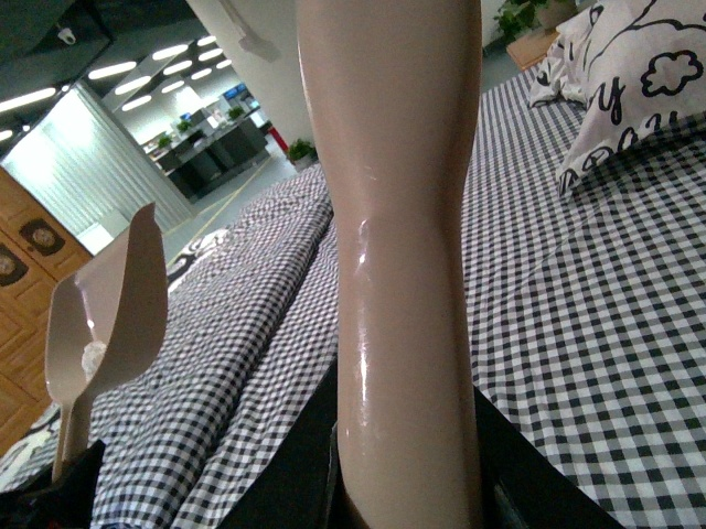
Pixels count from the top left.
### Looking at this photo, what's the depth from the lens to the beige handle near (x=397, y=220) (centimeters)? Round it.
About 8 centimeters.

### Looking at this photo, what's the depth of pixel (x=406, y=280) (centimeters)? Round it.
About 7 centimeters.

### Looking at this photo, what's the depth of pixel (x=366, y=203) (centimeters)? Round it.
About 8 centimeters.

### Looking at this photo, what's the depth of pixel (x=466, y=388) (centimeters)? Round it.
About 7 centimeters.

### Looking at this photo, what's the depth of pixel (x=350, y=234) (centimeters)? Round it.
About 8 centimeters.

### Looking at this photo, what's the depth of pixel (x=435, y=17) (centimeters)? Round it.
About 8 centimeters.

